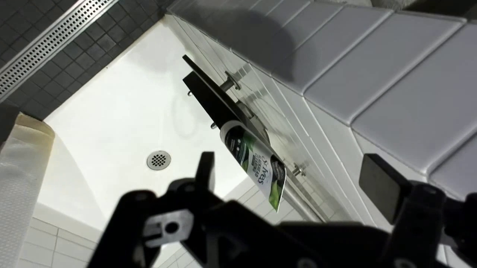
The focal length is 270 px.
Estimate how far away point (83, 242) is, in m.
1.311
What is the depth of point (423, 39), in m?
0.257
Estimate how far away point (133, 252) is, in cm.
8.1
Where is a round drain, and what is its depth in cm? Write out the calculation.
Pixel: (159, 160)
Endpoints: (146, 160), (170, 160)
Size in pixels = 170 − 146 = 24 px
Actual size ≈ 11.8 cm
Depth = focal length × actual size / size in pixels = 270 × 11.8 / 24 = 132.8 cm
